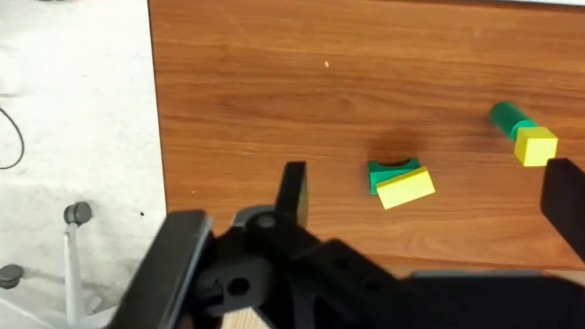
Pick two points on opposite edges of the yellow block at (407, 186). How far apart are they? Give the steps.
Real span: about 6.4 cm
Opposite edges: (380, 197), (430, 178)
Apparent span = sqrt((430 - 380)^2 + (197 - 178)^2) = 53 px
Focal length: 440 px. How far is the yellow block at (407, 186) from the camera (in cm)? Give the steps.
Distance = focal length * real span / apparent span = 440 * 6.4 / 53 = 53.1 cm
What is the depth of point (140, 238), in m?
1.577
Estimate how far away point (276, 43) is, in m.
0.473
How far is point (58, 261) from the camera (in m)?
1.610
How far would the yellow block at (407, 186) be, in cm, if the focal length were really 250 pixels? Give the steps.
Distance = focal length * real span / apparent span = 250 * 6.4 / 53 = 30.2 cm
